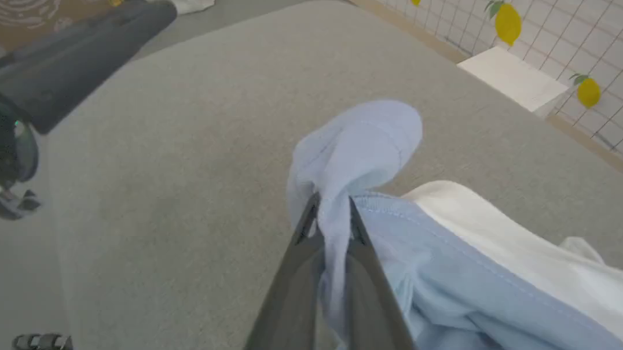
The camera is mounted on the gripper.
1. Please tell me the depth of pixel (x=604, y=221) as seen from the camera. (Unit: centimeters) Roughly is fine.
23cm.
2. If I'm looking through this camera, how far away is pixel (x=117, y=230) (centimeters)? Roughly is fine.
26cm.
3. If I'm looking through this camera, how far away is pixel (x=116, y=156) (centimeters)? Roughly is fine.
31cm.
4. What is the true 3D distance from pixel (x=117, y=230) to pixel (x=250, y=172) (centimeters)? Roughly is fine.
13cm.
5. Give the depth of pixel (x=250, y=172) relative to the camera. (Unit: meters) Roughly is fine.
0.28m.
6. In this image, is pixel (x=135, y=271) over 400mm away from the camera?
No.
